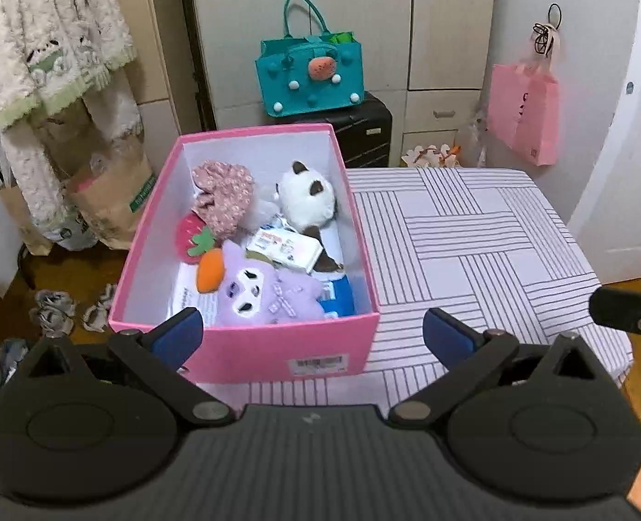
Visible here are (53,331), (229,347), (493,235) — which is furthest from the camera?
(53,331)

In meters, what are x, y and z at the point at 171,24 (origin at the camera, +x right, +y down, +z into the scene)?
(-0.519, -0.816, 0.911)

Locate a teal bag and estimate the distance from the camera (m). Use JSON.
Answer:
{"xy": [310, 70], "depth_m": 0.789}

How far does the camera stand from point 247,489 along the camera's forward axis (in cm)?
3.9

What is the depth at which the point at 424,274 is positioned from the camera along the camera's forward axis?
384 millimetres

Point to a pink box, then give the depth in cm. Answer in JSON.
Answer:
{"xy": [255, 356], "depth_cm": 25.3}

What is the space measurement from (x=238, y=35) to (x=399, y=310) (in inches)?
36.62

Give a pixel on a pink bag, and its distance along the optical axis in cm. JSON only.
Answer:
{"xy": [525, 112], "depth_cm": 83.7}

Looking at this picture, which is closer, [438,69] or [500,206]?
[500,206]

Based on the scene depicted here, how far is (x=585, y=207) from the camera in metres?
0.773

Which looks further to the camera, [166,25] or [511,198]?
[166,25]

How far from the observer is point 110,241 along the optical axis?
1.014 meters

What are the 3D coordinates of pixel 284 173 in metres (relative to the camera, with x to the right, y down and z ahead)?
(-0.048, -0.115, 0.445)

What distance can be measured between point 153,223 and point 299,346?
0.629 feet

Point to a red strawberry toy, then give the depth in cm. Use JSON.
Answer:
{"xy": [190, 236], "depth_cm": 37.4}

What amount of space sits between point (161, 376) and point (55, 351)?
0.034 metres

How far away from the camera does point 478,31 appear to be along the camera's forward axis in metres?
0.940

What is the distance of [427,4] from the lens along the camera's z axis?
2.808 ft

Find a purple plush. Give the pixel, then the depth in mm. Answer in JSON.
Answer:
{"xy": [266, 294], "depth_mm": 304}

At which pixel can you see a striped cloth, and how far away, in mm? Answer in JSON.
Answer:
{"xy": [467, 246], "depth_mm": 412}

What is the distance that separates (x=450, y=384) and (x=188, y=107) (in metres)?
1.361

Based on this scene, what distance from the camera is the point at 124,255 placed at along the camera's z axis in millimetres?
1261

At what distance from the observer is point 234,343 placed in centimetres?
23.3
